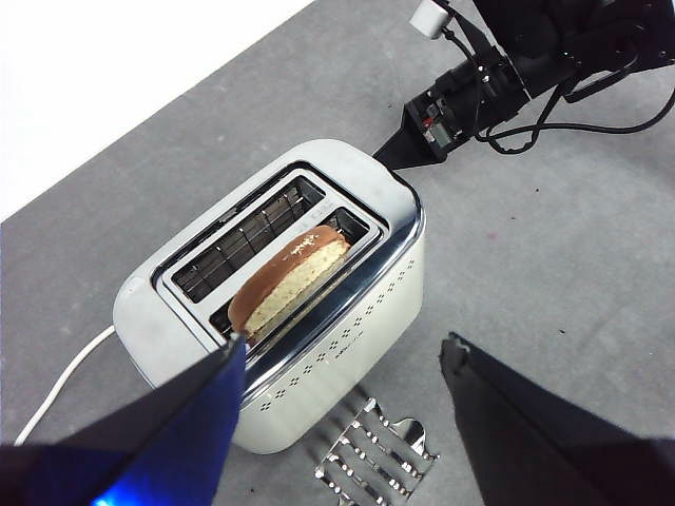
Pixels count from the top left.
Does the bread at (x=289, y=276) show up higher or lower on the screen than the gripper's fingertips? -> In the picture, the bread at (x=289, y=276) appears higher than the gripper's fingertips.
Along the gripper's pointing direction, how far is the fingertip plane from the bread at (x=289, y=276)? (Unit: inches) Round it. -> 7 inches.
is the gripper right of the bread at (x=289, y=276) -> Yes.
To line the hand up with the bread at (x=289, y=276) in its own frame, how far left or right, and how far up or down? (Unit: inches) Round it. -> Left by 1 inch, then down by 2 inches.
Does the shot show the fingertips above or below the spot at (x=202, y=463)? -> In the shot, the fingertips are above the spot at (x=202, y=463).
